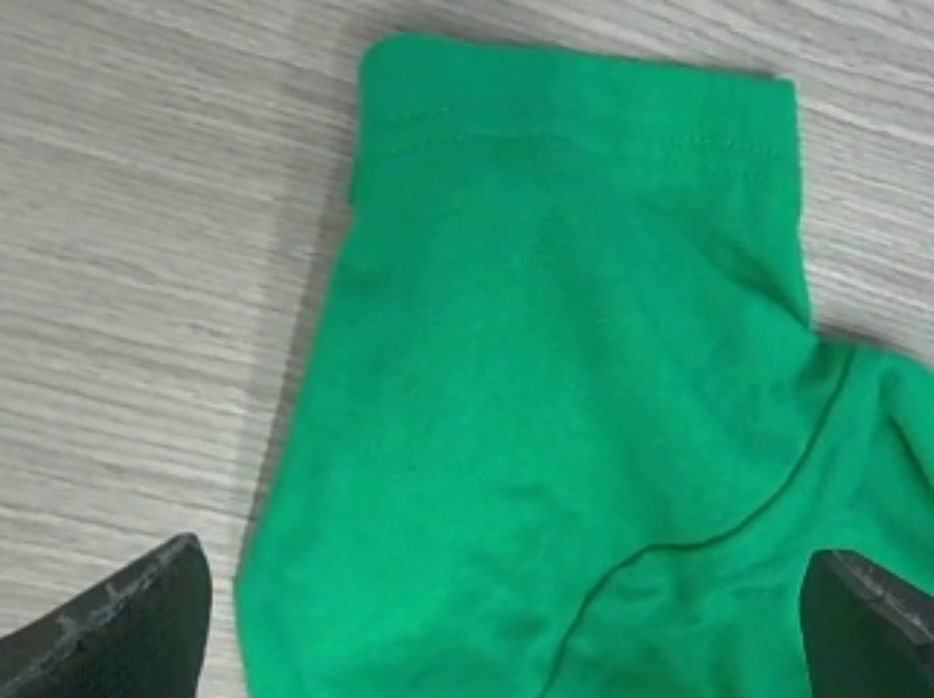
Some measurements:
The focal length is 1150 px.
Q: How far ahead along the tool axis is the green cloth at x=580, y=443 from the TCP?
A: 8.2 cm.
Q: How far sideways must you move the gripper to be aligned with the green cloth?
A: 1.3 cm to the right.
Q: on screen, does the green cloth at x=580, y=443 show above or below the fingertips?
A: Above.
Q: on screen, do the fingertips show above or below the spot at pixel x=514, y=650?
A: Above.
